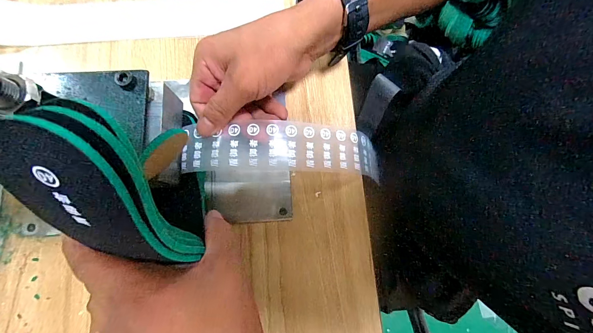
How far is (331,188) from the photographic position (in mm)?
260

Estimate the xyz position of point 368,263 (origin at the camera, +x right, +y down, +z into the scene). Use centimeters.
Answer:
(6.5, 8.6, 25.1)

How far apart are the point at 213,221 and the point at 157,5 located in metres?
0.244

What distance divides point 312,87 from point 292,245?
0.502ft

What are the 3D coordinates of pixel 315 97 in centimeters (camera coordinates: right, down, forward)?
(1.9, -6.8, 27.8)

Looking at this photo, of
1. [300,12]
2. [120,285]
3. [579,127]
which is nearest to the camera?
[120,285]

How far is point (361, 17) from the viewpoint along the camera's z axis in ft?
0.725

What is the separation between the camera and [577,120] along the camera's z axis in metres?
0.273

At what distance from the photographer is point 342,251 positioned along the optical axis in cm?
25.3

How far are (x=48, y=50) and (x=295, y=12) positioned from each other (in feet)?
0.868

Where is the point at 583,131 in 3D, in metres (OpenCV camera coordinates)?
(0.275, -0.033, 0.270)

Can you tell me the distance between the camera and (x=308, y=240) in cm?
25.5

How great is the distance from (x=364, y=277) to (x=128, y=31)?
1.105 ft

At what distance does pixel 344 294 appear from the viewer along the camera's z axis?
0.801ft

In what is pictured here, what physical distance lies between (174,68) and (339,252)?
9.54 inches

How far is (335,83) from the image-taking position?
0.923 feet

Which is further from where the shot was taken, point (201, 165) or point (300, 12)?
point (201, 165)

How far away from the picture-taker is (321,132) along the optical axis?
251 millimetres

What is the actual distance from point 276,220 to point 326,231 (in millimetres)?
47

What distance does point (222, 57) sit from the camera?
207mm

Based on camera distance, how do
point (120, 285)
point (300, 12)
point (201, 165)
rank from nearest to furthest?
point (120, 285)
point (300, 12)
point (201, 165)

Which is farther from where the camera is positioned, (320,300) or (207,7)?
(207,7)

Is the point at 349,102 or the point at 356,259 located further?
the point at 349,102
